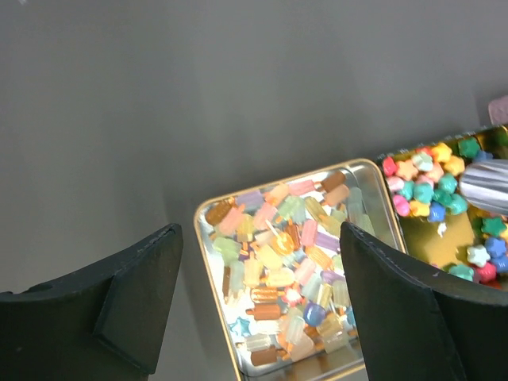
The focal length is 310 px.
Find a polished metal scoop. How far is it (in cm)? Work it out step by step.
Location: (484, 180)
Edges: (483, 161), (483, 209)
Size in the image = 209 - 161 = 48 px
Physical size ≈ 5.3 cm
Depth = focal length * physical size / size in the image = 310 * 5.3 / 48 = 34.2 cm
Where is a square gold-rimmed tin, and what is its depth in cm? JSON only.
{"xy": [363, 175], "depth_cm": 32.4}
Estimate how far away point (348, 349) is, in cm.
31.1
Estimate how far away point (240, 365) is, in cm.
30.6
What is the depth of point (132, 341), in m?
0.09
